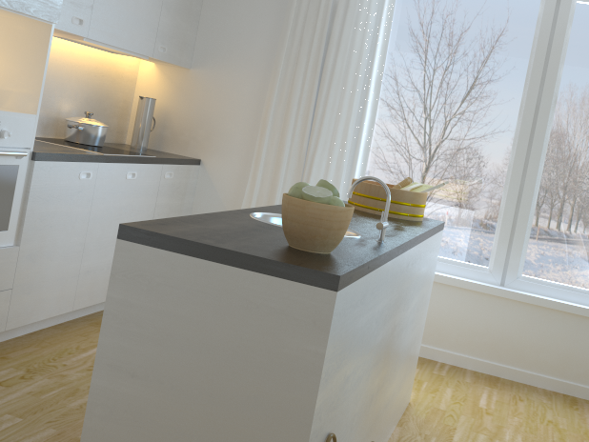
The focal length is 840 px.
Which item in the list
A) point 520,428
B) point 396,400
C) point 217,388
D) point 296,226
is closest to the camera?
point 217,388

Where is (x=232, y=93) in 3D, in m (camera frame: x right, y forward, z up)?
(-0.43, 5.71, 0.87)

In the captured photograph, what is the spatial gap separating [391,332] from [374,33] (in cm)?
277

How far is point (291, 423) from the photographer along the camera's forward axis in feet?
6.87

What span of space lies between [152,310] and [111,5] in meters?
2.88

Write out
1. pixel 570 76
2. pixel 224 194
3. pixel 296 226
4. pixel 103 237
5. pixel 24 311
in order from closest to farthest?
1. pixel 296 226
2. pixel 24 311
3. pixel 103 237
4. pixel 570 76
5. pixel 224 194

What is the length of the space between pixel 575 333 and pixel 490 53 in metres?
1.80

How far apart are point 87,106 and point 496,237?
273 centimetres

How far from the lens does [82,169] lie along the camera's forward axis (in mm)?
4305

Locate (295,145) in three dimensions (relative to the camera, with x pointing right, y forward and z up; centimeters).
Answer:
(1, 552, 50)

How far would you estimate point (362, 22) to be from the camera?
536 centimetres

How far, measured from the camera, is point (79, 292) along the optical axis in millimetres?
4570

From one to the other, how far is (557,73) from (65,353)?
10.9ft

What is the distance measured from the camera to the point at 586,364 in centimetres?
518

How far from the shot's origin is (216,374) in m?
2.14

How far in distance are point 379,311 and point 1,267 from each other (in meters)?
1.92

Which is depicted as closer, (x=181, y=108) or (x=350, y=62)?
(x=350, y=62)

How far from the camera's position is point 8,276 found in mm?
3888

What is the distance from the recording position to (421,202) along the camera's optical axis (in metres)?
4.06

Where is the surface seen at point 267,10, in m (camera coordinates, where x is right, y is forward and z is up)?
(-0.18, 5.61, 1.42)

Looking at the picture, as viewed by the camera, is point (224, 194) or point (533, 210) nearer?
point (533, 210)

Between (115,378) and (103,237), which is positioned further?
(103,237)

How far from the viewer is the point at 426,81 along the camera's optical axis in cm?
544
